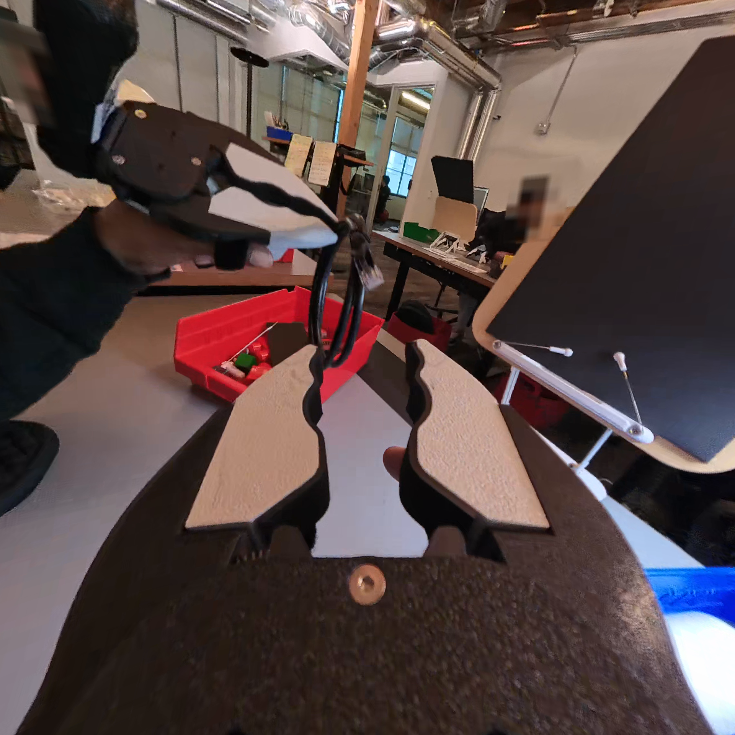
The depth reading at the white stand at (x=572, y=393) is 15.1 inches.
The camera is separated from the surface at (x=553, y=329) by 16.9 inches.
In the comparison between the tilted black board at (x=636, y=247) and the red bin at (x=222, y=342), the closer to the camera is the tilted black board.
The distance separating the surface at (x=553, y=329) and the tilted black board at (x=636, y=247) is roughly 5.2 inches.
